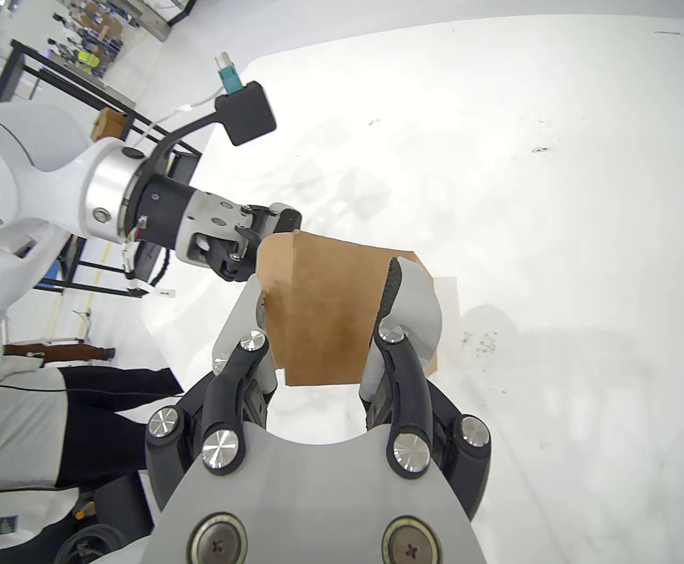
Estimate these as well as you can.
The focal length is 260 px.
**Question:** Who's closer to the camera, the spot at (531, 394) or the spot at (255, 333)?
**Answer:** spot at (255, 333)

**Question:** How much farther away does the spot at (576, 380) sit than the spot at (291, 284) (cm)? A rough figure will do.
**Answer:** 4

**Question:** Can you estimate how far the spot at (137, 84) is from the spot at (576, 380) (cm)? A rough figure will do.
**Answer:** 516

**Question:** So which is further, the spot at (137, 84) or the spot at (192, 202)?
**Answer:** spot at (137, 84)

**Question:** the depth at the spot at (135, 69) (cm)? A rough figure will do.
**Answer:** 342

**Question:** Not the pixel distance, the real one: how far is the spot at (192, 202) from the spot at (531, 394) (cm)? A rough figure will do.
**Answer:** 29

**Question:** How far does the spot at (291, 284) sit from the spot at (135, 69) (cm)? A rough figure will do.
**Answer:** 520

